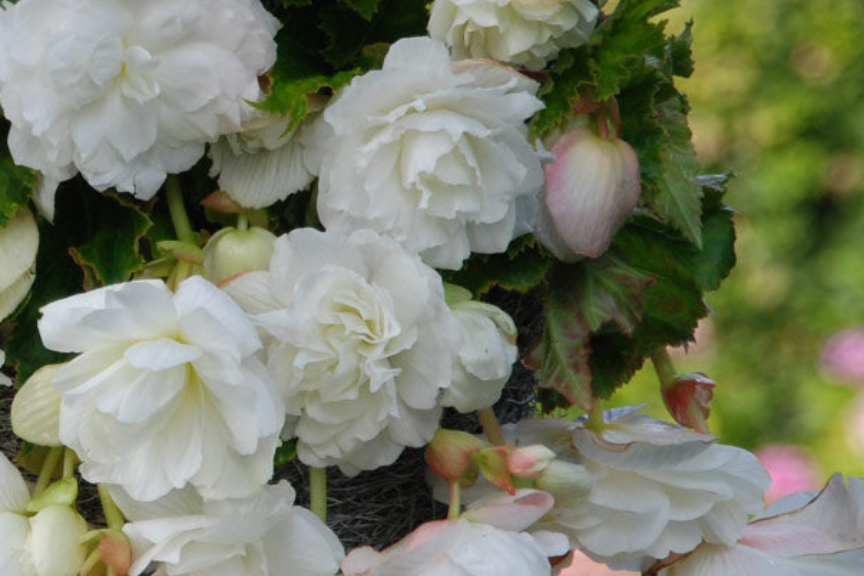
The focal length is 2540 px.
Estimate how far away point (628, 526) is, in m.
0.945
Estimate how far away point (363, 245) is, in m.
0.890
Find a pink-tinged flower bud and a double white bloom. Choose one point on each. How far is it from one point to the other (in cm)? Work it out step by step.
Pink-tinged flower bud: at (591, 189), depth ≈ 93.6 cm
Double white bloom: at (123, 60), depth ≈ 88.5 cm
Offset across the image ≈ 17.6 cm
Depth offset = 93.6 - 88.5 = 5.1 cm
Total distance = √(offset across the image² + depth offset²) = √(17.6² + 5.1²) = 18.3 cm
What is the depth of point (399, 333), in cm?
88.1
